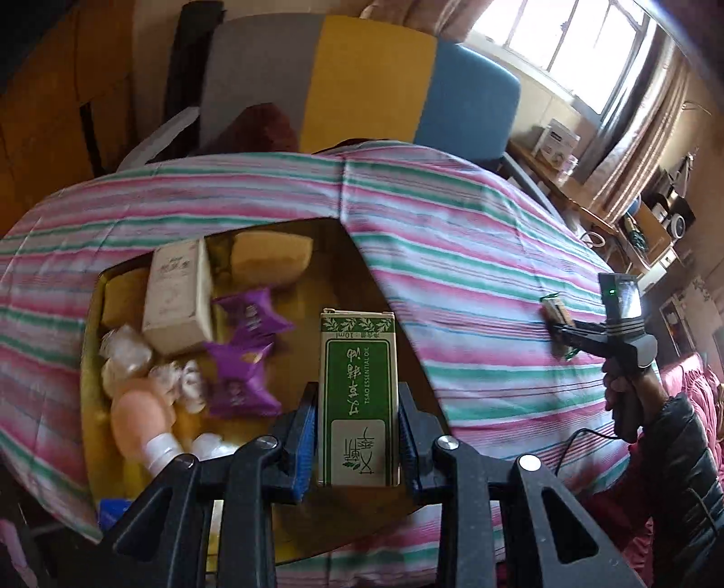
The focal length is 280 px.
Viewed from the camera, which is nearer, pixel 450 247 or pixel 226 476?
pixel 226 476

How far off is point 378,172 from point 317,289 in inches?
10.79

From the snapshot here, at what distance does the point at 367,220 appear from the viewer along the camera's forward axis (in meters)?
0.372

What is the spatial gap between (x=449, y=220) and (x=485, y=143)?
68.2 cm

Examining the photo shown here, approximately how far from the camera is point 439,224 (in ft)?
1.344

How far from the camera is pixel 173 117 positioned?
1.824ft

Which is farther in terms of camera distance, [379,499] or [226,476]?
[379,499]

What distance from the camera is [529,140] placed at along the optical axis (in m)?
0.999

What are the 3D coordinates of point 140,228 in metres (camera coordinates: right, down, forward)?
(-0.304, -0.122, 0.291)

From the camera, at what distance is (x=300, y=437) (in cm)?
8.1

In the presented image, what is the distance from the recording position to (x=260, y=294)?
22.4 centimetres

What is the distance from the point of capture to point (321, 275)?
0.985 feet

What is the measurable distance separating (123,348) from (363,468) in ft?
0.722

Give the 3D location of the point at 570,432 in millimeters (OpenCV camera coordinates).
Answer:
(277, 152, 256)

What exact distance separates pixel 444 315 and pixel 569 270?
16.14 inches

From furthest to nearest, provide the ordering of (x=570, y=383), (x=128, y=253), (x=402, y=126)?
1. (x=402, y=126)
2. (x=570, y=383)
3. (x=128, y=253)

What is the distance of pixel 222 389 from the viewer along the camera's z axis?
0.188m
